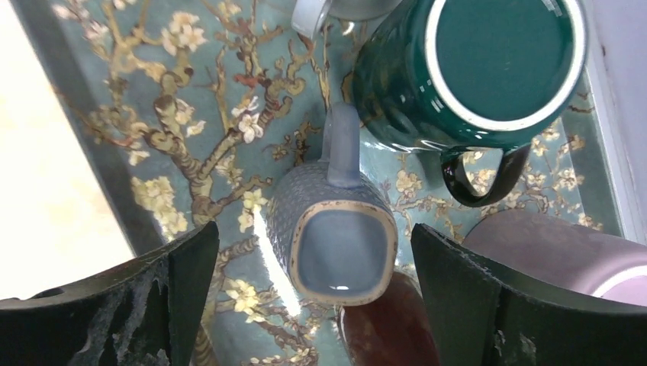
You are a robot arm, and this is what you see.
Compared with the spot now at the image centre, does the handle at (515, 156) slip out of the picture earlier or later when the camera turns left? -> earlier
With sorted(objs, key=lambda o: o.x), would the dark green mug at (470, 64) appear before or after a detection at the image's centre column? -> after
